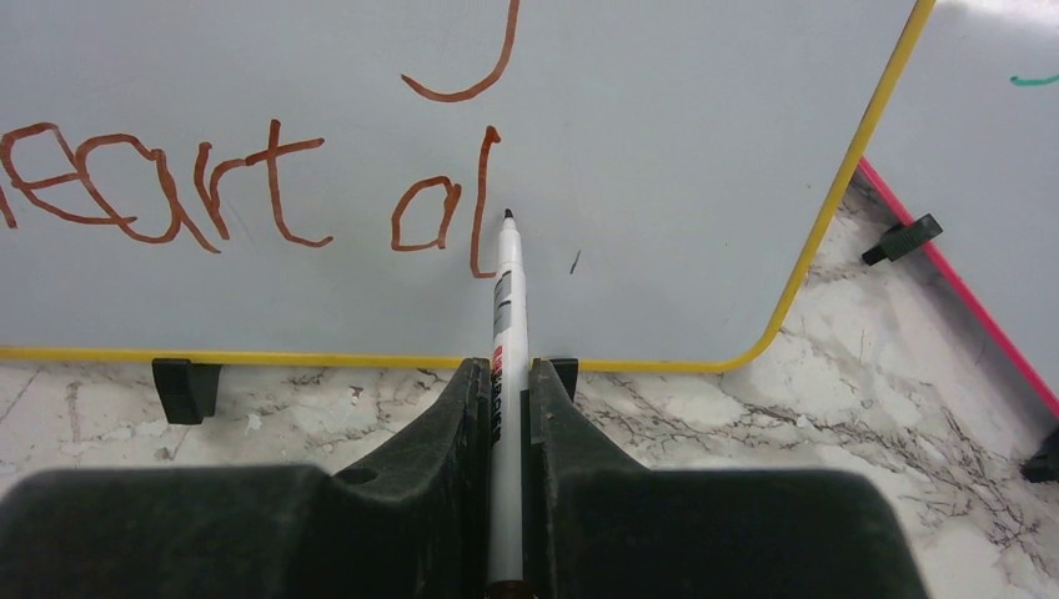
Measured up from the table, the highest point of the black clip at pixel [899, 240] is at 0.04 m.
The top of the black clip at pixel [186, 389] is 0.03 m above the table.
